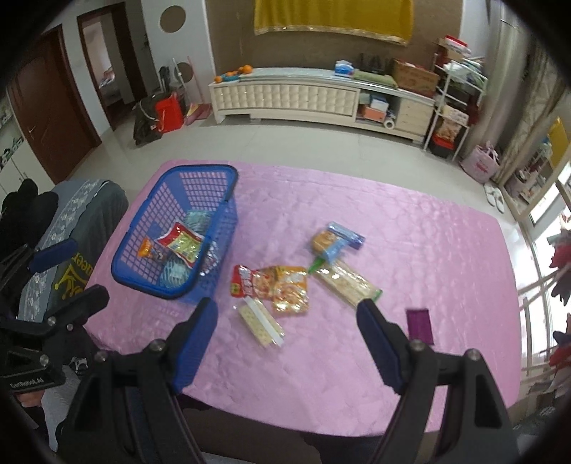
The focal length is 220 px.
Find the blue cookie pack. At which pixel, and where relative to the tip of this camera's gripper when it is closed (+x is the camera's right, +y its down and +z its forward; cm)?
(334, 241), offset (9.2, -3.9, 28.9)

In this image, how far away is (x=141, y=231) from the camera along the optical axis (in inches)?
13.13

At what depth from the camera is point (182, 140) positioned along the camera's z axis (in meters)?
1.47

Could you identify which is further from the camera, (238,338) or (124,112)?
(124,112)

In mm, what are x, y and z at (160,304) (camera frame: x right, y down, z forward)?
(-250, 122, 369)

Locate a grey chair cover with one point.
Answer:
(72, 220)

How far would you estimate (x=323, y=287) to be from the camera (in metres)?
0.40

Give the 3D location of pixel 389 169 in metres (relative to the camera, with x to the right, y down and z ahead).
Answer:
(0.644, -0.460, 1.203)

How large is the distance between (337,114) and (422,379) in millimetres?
1673

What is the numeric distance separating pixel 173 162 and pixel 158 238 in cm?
35.2

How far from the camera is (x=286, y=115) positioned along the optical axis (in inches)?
56.64

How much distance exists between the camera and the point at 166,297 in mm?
248

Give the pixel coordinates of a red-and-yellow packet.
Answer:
[180, 243]

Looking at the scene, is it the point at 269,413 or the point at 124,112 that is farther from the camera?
the point at 124,112

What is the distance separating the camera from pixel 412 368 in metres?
0.06

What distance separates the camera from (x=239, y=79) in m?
1.24

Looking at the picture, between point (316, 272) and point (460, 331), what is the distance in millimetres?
336

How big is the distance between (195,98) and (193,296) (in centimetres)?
212.1

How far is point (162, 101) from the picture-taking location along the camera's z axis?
1330 millimetres

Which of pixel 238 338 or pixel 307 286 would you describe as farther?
pixel 307 286
